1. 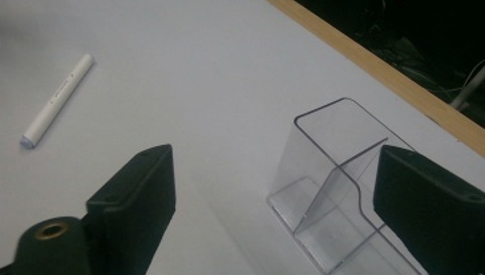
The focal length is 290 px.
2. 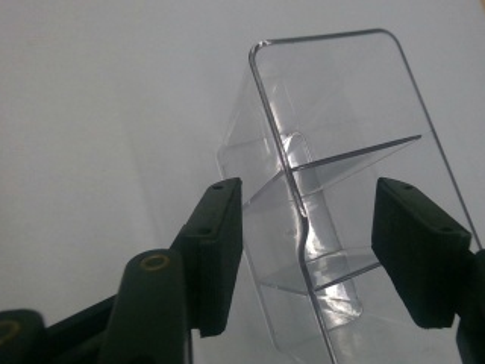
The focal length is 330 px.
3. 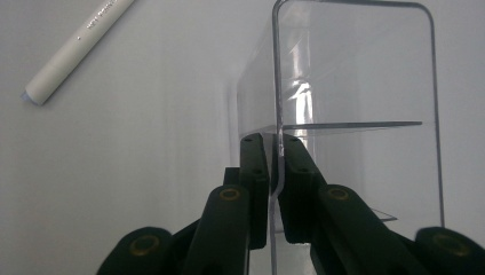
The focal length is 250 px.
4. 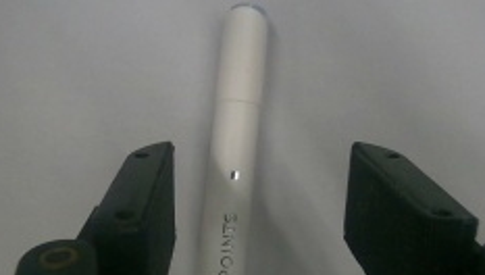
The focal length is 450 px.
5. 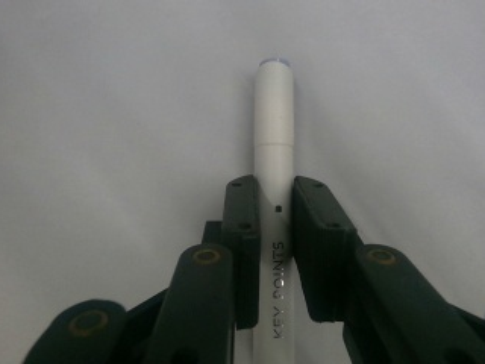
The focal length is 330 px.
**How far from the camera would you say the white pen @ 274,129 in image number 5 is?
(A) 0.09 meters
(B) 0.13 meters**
A

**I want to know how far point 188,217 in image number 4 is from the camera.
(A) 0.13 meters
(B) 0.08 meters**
A

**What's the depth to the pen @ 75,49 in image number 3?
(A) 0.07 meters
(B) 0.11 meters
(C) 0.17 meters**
C

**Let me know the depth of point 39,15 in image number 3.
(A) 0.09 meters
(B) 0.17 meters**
B

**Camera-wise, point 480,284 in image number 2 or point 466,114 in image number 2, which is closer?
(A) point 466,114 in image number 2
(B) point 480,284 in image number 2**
B

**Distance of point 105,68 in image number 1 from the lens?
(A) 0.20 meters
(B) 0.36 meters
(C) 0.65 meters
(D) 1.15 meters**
B

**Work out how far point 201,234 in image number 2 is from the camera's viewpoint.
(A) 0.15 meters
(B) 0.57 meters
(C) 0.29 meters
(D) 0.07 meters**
D

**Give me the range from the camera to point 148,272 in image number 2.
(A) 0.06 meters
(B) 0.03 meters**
A

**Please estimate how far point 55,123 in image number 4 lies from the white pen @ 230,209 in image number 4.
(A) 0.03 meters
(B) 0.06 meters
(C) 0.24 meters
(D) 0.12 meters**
B

